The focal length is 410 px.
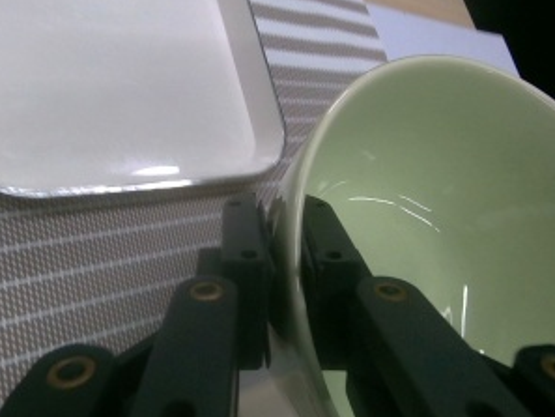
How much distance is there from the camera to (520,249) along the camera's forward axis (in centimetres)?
14.4

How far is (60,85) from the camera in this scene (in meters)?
0.16

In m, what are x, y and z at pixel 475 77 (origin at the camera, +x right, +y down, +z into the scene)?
(0.056, -0.037, 0.121)

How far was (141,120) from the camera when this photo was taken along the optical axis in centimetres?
18.1

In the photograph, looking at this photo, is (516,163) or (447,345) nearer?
(447,345)

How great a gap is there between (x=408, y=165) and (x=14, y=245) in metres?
0.15

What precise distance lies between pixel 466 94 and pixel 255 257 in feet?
0.29

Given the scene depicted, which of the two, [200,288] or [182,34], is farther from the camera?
[182,34]

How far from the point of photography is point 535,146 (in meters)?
0.13

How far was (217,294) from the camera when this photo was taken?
67 mm

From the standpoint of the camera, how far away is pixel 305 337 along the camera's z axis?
7.5 cm

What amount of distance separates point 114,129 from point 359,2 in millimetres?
253

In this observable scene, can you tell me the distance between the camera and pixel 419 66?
116mm

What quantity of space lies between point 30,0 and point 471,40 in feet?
1.43

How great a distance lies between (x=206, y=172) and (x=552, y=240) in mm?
136

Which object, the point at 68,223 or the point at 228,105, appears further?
the point at 228,105

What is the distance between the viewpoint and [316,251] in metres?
0.08

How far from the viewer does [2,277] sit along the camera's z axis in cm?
13.2

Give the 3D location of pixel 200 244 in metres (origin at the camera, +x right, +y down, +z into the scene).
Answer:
(-0.036, 0.016, 0.183)

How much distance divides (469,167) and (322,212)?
0.08 meters

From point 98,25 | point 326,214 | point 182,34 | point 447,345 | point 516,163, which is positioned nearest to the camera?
point 447,345

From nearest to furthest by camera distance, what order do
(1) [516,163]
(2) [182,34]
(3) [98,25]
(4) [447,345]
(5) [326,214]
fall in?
(4) [447,345] → (5) [326,214] → (1) [516,163] → (3) [98,25] → (2) [182,34]

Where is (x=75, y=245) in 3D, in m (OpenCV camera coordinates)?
(-0.079, 0.015, 0.150)
